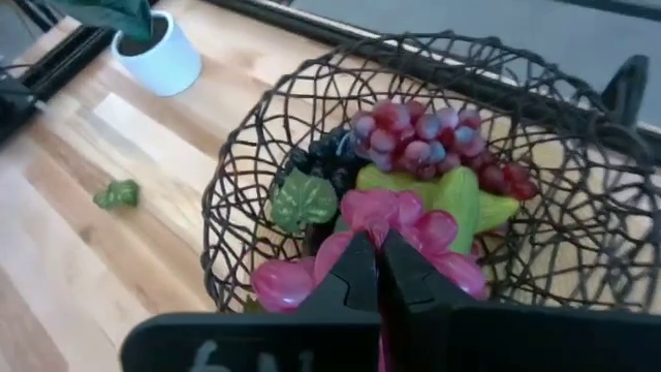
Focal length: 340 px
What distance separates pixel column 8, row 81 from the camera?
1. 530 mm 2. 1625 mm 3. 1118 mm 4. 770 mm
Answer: 1
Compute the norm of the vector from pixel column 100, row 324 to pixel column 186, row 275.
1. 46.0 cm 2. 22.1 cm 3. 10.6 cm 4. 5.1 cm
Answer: 3
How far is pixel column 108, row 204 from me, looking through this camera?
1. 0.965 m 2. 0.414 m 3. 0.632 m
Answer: 2
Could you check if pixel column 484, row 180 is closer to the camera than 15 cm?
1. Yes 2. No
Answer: 2
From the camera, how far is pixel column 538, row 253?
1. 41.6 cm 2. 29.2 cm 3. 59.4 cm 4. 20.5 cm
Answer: 2
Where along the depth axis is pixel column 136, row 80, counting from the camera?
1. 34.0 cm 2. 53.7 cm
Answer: 2
